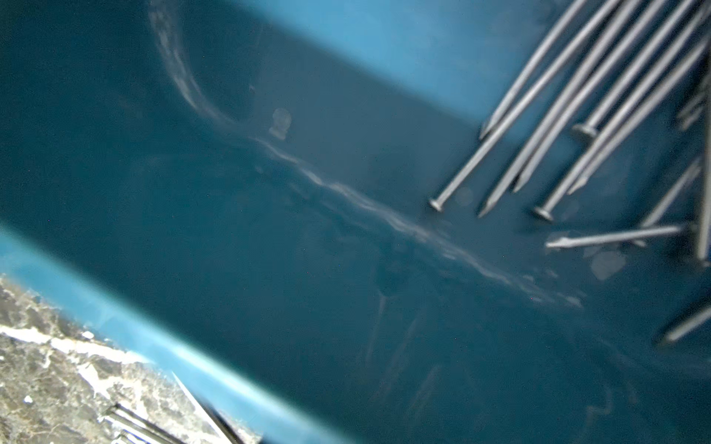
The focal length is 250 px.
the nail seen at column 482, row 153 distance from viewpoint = 7.5cm
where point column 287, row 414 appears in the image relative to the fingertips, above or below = below
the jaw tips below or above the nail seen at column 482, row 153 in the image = below
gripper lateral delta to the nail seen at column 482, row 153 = 3.9cm right
